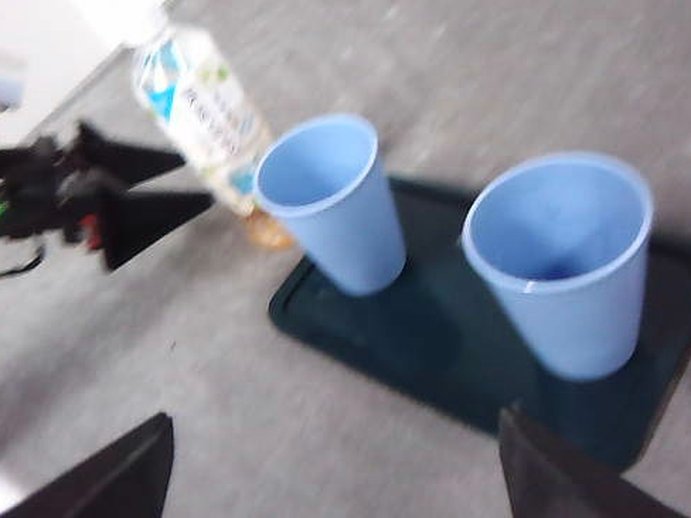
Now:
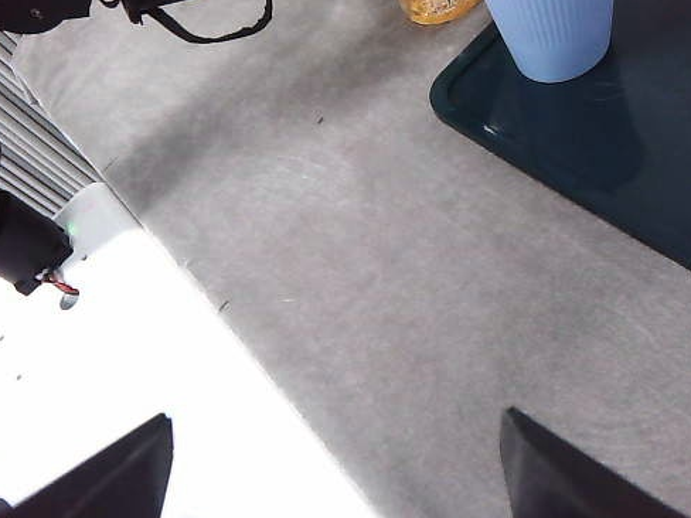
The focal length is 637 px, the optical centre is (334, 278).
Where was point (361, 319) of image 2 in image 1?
out of view
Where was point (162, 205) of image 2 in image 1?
[19, 451]
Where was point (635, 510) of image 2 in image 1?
on the gripper
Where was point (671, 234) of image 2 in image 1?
[482, 414]
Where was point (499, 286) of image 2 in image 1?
[352, 484]
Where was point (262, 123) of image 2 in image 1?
[118, 355]
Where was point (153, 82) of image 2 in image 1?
[6, 327]
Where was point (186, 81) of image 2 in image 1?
[39, 322]
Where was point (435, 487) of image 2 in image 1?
out of view
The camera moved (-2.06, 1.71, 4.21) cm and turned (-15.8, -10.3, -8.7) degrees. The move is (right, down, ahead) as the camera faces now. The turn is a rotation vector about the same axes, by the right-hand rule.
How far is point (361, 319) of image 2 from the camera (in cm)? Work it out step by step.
Match in image 1: out of view, so can't triangulate
Depth ≈ 38.6 cm
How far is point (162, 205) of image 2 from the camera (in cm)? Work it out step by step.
Match in image 1: (19, 451)
Lens distortion: small
Corrected for the turn = (19, 451) rotated by (15.8, 10.3, 8.7) degrees = (150, 230)
Parallax in y = 230 - 205 = 25 px
Pixels from centre = 230 - 278 = -48 px
Depth = (focal length · move down - pixels from centre · move ahead) / parallax = (637 · 1.71 - (-48) · 4.21) / 25 = (1089.27 - (-202.08)) / 25 = 1291.35 / 25 = 51.7 cm
